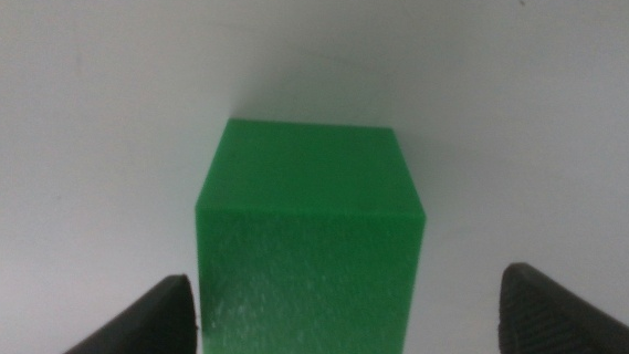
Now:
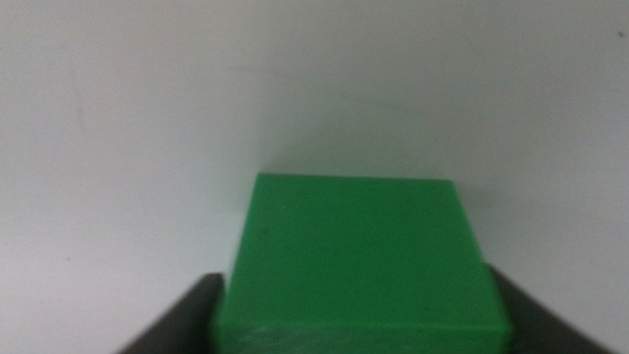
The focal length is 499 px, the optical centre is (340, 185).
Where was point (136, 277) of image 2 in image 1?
[123, 216]
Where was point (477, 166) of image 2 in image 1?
[412, 121]
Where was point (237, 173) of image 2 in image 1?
[212, 121]
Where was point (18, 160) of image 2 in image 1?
[25, 107]
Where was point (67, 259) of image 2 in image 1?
[63, 198]
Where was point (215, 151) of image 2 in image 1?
[194, 101]
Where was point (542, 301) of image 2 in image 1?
[470, 242]
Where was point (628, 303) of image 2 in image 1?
[542, 245]
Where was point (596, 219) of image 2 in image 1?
[511, 169]
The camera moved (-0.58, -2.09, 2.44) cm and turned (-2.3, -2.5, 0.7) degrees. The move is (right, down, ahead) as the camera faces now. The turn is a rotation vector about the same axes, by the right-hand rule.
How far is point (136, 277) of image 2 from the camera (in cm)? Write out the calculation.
Match in image 1: (123, 216)
Lens distortion: small
Corrected for the turn = (123, 216) rotated by (2.3, 2.5, -0.7) degrees = (149, 198)
Parallax in y = 198 - 277 = -79 px
Pixels from centre = 198 - 185 = 13 px
Depth = (focal length * move down - pixels from centre * move ahead) / parallax = (499 * (-2.09) - 13 * 2.44) / (-79) = (-1042.91 - 31.72) / (-79) = -1074.63 / (-79) = 13.6 cm
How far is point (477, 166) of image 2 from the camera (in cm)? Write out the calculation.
Match in image 1: (412, 121)
Lens distortion: small
Corrected for the turn = (412, 121) rotated by (2.3, 2.5, -0.7) degrees = (434, 99)
Parallax in y = 99 - 166 = -67 px
Pixels from centre = 99 - 185 = -86 px
Depth = (focal length * move down - pixels from centre * move ahead) / parallax = (499 * (-2.09) - (-86) * 2.44) / (-67) = (-1042.91 - (-209.84)) / (-67) = -833.07 / (-67) = 12.4 cm
